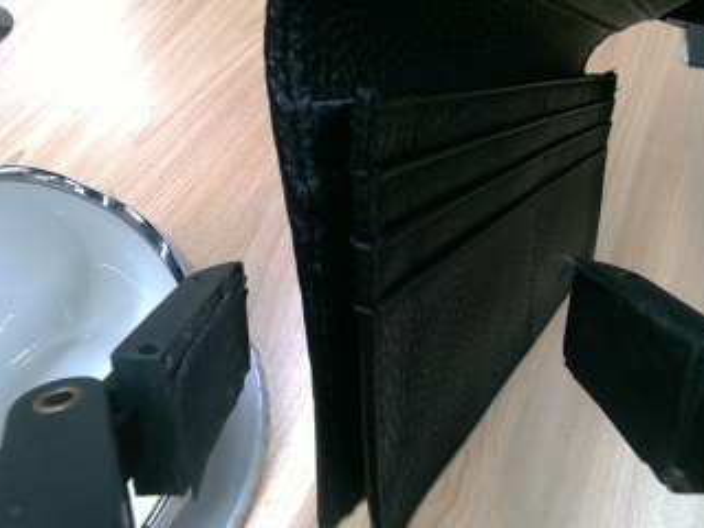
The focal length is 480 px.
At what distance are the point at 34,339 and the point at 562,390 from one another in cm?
23.1

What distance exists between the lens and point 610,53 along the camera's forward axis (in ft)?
1.059

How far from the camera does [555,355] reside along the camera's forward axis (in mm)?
227

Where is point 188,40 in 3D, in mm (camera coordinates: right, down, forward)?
(-109, -149, 317)

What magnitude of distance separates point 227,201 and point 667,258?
240mm

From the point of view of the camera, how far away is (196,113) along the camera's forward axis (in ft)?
0.946

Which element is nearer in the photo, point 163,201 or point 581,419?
point 581,419

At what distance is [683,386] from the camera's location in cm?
6.9

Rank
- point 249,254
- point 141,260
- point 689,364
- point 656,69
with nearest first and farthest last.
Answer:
point 689,364 < point 141,260 < point 249,254 < point 656,69

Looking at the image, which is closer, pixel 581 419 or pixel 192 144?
pixel 581 419

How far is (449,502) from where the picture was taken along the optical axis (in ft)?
0.647

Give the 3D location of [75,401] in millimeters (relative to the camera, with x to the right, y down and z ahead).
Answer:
(-37, 18, 64)

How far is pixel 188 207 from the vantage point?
25.7cm

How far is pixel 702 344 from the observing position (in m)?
0.067

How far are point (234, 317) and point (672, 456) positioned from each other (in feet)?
0.249

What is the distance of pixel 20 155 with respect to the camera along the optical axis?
0.269 m

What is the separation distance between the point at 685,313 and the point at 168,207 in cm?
24.1

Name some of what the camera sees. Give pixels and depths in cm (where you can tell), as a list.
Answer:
- white bowl (14, 306): 17.8 cm
- open wallet (454, 240)
